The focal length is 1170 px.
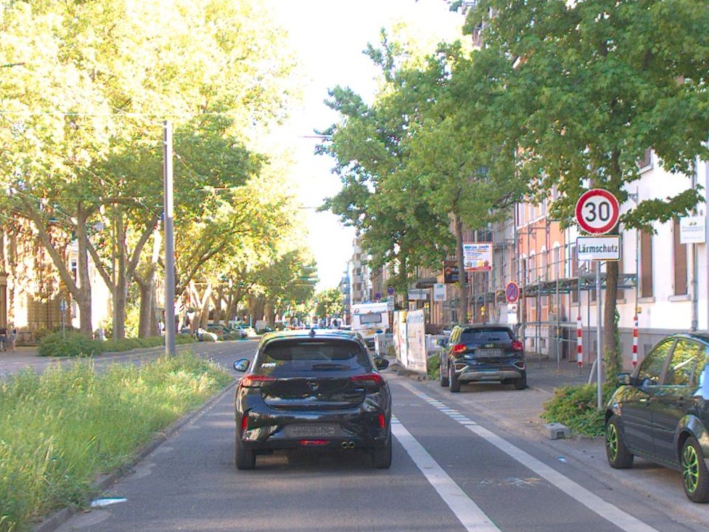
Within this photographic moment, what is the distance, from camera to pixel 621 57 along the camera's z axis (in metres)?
16.5

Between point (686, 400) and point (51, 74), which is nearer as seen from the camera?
point (686, 400)

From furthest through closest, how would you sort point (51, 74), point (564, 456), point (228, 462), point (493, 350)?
point (51, 74), point (493, 350), point (564, 456), point (228, 462)

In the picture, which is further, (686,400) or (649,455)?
(649,455)

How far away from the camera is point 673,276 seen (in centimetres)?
2838

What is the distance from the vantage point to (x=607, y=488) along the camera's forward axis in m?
11.2

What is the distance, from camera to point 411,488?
36.2 ft

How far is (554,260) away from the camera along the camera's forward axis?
140 feet

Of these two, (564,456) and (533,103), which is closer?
(564,456)

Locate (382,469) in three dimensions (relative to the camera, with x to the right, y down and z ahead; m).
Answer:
(0.30, 2.03, 12.22)

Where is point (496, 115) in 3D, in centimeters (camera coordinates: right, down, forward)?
(190, -192, 1589)

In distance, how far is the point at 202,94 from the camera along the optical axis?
77.6 m

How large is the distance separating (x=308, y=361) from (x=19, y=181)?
189 ft

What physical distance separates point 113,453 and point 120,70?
175 feet

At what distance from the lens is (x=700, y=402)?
10195 mm

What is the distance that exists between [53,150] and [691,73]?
160 feet

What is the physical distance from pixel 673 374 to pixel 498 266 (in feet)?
146

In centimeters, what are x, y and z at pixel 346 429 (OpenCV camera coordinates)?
(-8, 156, 1169)

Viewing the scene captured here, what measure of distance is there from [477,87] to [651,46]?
2.92 meters

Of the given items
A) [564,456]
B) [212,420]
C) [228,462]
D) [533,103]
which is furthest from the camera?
[212,420]

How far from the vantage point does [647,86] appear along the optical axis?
15457 mm

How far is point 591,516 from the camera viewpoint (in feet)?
30.9

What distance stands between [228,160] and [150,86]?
585 cm
